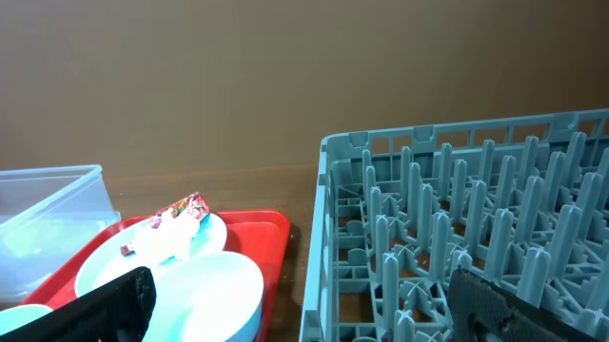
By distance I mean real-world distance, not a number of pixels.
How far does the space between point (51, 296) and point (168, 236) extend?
5.85 inches

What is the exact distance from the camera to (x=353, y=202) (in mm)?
452

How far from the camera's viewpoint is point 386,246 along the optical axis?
287mm

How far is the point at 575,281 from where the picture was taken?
286 mm

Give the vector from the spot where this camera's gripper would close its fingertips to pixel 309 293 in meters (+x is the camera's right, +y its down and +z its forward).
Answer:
(0.005, 0.046, 0.107)

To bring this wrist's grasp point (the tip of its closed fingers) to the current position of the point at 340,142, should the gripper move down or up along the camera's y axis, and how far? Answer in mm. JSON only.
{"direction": "up", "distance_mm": 75}

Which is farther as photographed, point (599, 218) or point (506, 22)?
point (506, 22)

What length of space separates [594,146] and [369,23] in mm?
364

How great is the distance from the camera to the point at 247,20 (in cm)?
53.0

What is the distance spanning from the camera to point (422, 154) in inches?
17.71

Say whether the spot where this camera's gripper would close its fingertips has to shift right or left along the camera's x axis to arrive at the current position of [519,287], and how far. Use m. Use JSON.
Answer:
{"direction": "right", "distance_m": 0.171}

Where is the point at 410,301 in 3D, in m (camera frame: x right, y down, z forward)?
(0.098, 0.119, 0.278)

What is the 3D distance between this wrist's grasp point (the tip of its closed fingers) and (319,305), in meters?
0.116

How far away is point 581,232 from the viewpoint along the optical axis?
31.9cm

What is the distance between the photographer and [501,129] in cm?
43.5

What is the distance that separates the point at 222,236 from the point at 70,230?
8.60 inches

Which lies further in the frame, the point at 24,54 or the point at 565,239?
the point at 24,54

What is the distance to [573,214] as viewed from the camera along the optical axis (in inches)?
10.09

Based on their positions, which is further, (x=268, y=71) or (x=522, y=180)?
(x=268, y=71)

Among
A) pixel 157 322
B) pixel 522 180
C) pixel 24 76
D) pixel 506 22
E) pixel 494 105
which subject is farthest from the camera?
pixel 24 76

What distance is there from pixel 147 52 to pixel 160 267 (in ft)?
1.326

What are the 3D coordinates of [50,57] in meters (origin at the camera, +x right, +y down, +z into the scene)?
(-0.493, -0.222, 0.601)

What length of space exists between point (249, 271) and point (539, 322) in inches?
11.02

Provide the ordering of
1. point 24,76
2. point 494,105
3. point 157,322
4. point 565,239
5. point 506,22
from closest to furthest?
point 565,239, point 157,322, point 506,22, point 494,105, point 24,76

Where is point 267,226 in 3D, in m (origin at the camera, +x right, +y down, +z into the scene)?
(-0.049, 0.081, 0.446)

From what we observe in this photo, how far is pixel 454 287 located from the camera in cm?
9.2

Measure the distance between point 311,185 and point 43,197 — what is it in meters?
0.468
